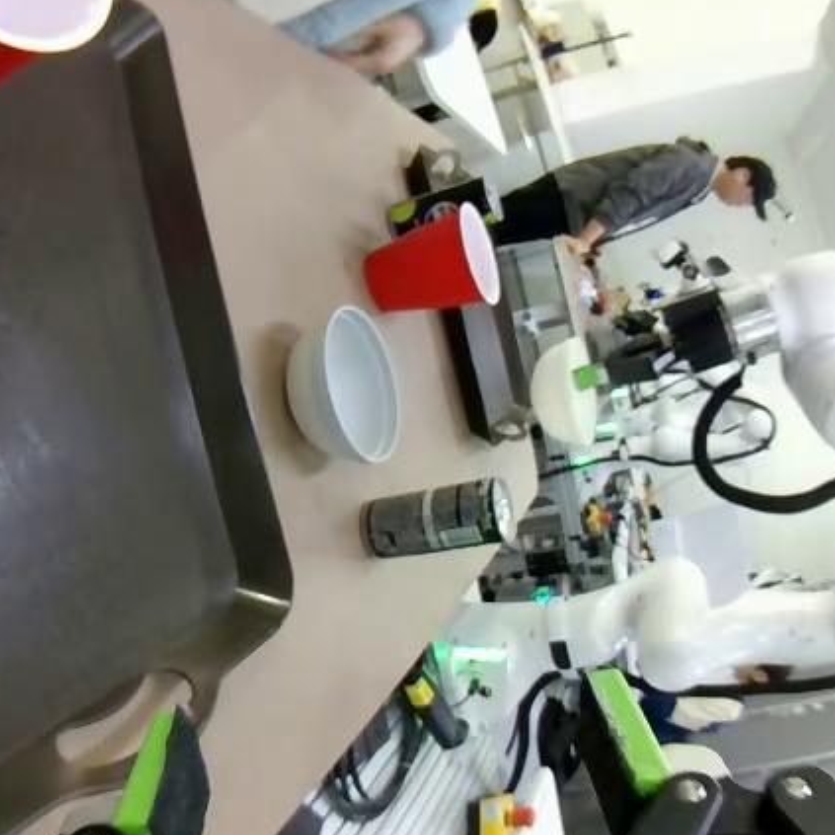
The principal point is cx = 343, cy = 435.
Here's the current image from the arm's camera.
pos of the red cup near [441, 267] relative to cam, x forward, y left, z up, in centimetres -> (58.0, -8.1, 14.0)
